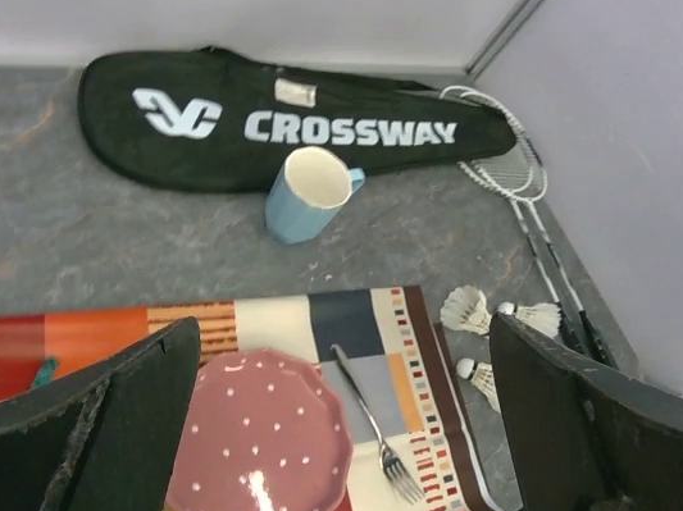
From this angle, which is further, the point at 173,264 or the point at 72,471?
the point at 173,264

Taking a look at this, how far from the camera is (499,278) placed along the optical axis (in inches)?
30.56

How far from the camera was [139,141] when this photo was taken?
604 millimetres

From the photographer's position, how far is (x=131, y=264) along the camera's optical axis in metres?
0.547

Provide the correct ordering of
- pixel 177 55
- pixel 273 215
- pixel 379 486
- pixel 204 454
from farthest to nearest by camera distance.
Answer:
pixel 177 55
pixel 273 215
pixel 379 486
pixel 204 454

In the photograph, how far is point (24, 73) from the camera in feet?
1.960

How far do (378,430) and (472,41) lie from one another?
0.772 metres

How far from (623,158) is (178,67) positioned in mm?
710

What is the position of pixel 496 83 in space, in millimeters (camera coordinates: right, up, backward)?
(315, 349, -1012)

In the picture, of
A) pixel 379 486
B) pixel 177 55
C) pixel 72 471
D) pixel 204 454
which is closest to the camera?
pixel 72 471

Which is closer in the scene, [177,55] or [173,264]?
[173,264]

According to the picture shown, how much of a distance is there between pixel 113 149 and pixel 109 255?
0.426 ft

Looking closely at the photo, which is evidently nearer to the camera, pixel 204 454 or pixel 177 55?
pixel 204 454

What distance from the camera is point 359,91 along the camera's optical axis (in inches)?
32.40

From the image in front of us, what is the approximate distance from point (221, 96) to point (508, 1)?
57.5 cm

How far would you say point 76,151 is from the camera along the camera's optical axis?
0.580 m

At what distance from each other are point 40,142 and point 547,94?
0.824 metres

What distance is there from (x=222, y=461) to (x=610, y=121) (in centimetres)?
78.9

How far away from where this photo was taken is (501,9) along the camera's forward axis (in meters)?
0.929

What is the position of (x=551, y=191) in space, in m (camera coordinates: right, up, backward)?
(0.393, 0.120, -0.928)

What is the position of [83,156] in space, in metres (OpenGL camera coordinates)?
(-0.298, 0.114, -0.580)

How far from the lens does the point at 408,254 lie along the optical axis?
72.0 centimetres

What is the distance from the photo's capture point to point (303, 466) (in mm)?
513
